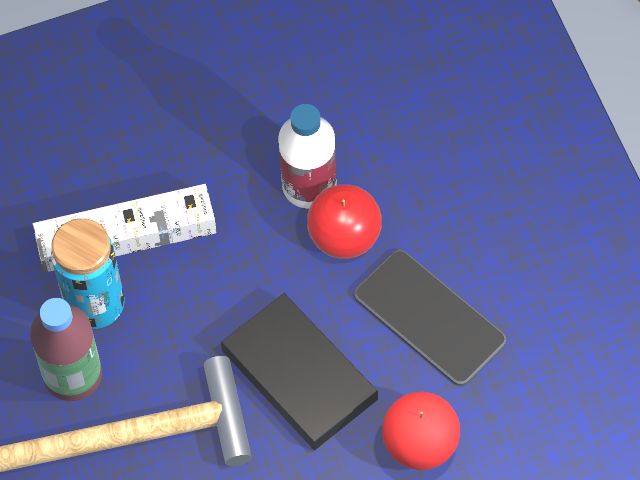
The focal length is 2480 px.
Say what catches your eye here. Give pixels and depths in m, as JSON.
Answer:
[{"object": "bottle", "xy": [306, 155], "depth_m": 2.507}, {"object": "jar", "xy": [88, 270], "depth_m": 2.424}]

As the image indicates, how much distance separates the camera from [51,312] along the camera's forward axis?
2.389 metres

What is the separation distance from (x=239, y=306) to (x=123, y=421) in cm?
17.8

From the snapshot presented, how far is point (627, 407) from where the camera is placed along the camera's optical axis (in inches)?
98.08

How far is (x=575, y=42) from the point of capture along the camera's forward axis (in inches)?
144.26

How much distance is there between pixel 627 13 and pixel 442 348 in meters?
1.295

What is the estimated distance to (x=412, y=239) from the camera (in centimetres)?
258.2

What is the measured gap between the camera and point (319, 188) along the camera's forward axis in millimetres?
2566

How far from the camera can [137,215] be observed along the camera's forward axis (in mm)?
2564

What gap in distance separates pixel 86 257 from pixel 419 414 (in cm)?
36.0

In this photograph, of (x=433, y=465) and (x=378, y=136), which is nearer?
(x=433, y=465)

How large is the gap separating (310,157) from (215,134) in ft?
0.563

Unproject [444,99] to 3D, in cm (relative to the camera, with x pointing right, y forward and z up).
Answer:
(13.3, 265.7, 15.1)

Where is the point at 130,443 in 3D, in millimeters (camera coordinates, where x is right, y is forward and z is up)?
(-189, 2473, -203)

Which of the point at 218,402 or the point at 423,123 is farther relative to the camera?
the point at 423,123

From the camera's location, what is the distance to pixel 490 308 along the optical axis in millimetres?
2544

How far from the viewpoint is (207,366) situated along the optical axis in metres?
2.498
